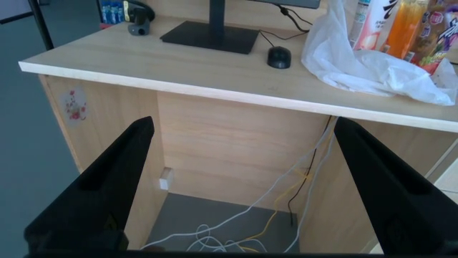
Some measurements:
### Would the orange bottle located at [411, 15] have to shift left in the image to move horizontally toward the black computer mouse?
(1) no
(2) yes
(2)

### A curtain drawn across the picture starting from the right side would cover which first, the black computer mouse or the orange bottle located at [411, 15]?
(1) the orange bottle
(2) the black computer mouse
(1)

### Viewing this photo on a small screen that starts at the top and scrolls down, which of the black computer mouse or the orange bottle located at [411, 15] comes into view last?
(1) the orange bottle
(2) the black computer mouse
(2)

